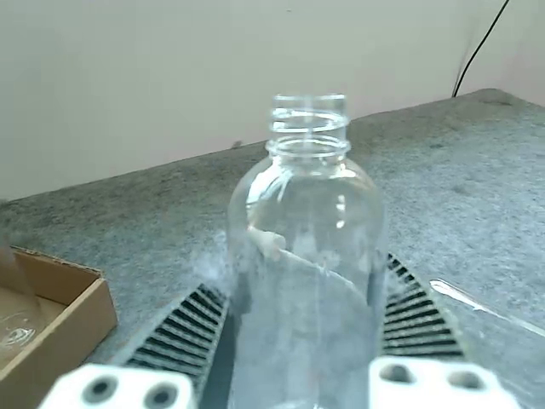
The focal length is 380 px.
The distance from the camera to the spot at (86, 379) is 7.6cm.
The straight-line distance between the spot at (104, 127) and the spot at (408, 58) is 42.5cm.
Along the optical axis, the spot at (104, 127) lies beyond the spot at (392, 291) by 30.4cm.
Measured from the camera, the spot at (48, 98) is 37.4cm away.
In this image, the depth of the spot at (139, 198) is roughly 39.5cm.
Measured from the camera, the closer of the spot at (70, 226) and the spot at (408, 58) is the spot at (70, 226).
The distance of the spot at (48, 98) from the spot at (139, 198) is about 12.7cm.
